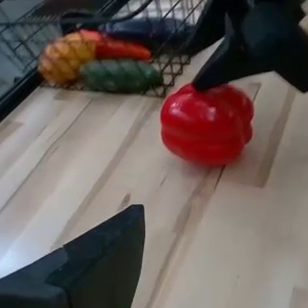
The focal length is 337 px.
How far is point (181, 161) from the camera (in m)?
0.352
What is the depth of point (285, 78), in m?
0.225
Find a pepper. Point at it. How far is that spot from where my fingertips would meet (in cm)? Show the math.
Where the fingertips would meet: pixel (233, 218), depth ≈ 11.0 cm
Pepper: pixel (206, 124), depth ≈ 29.5 cm
Forward = object depth − fingertip depth = 29.5 − 11.0 = 18.5 cm
Right of the fingertips ≈ -0.6 cm
Down from the fingertips ≈ -4.9 cm
Straight-line distance = √(forward² + right² + down²) = √(18.5² + (-0.6)² + (-4.9)²) = 19.1 cm
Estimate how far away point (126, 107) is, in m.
0.443
